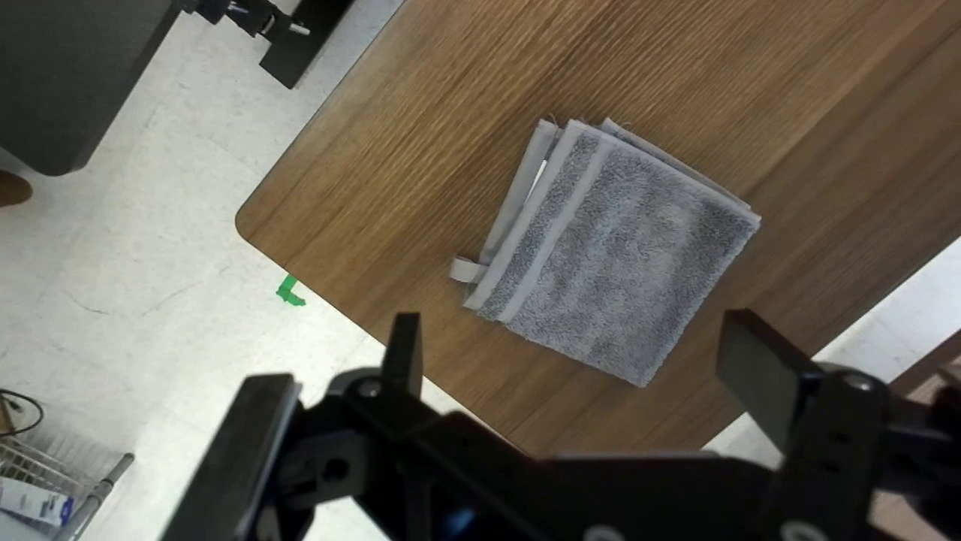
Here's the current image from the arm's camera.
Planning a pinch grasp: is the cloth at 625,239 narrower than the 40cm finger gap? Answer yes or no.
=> yes
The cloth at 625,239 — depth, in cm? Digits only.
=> 44.0
